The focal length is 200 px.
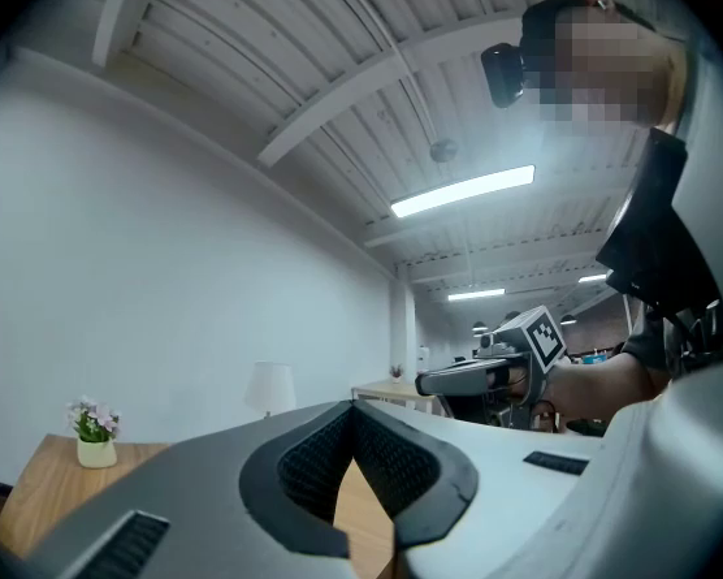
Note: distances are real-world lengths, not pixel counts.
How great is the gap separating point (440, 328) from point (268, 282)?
4.61 m

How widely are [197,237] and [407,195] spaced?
1468 millimetres

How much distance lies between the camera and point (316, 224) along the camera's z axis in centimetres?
194.8

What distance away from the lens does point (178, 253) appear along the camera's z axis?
0.92 m

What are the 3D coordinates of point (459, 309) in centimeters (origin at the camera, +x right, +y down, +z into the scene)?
(259.5, 50.1, 487.6)

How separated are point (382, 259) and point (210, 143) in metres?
2.48

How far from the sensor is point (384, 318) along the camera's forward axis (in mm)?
2932

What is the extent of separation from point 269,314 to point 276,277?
0.978ft

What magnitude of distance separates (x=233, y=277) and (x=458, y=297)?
11.806ft

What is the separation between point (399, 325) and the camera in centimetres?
310.8

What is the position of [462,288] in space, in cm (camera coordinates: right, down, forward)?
(240.9, -4.4, 441.8)

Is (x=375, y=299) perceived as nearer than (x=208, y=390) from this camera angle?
No

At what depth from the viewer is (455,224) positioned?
237.8 centimetres

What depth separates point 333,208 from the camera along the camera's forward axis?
2009 millimetres

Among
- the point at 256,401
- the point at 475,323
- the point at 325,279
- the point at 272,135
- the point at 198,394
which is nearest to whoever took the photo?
the point at 256,401

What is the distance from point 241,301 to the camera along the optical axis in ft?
4.03

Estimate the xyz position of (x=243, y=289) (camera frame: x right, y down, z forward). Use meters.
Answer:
(-0.828, -0.005, 1.255)

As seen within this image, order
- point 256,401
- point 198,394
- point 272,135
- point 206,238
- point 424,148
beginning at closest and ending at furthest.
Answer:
1. point 256,401
2. point 198,394
3. point 206,238
4. point 272,135
5. point 424,148

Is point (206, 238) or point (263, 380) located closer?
point (263, 380)

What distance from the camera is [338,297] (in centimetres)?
210.6

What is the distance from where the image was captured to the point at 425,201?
1.34 metres

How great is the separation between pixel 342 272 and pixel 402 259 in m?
1.52

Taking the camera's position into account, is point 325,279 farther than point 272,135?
Yes
